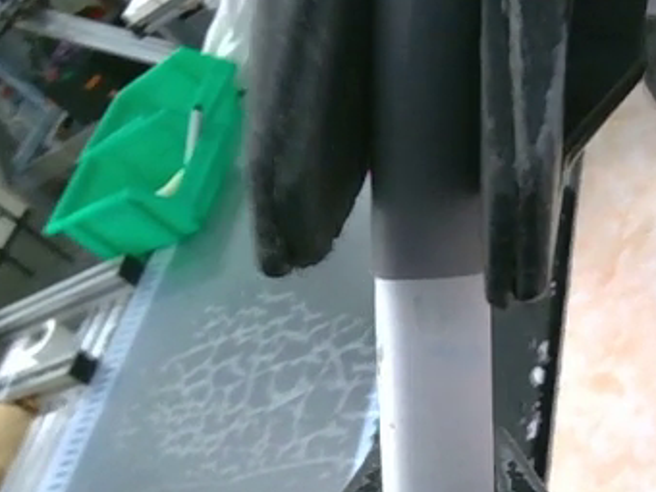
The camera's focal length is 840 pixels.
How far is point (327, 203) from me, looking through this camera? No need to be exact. 3 in
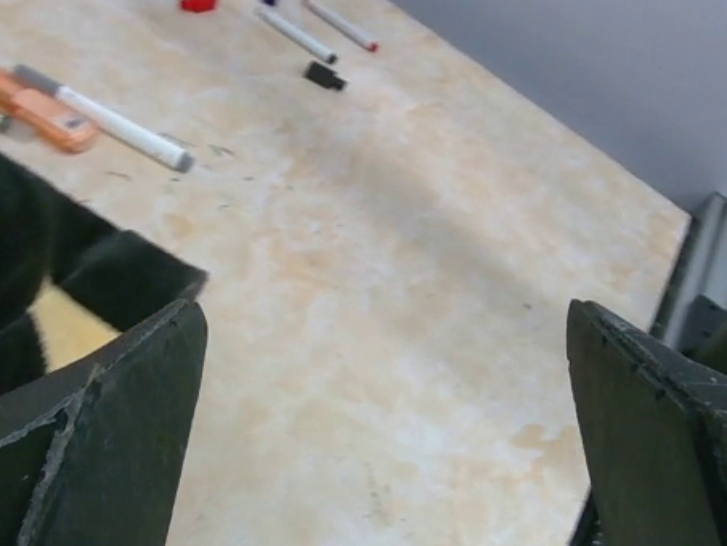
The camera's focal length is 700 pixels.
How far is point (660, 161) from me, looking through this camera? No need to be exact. 29 in
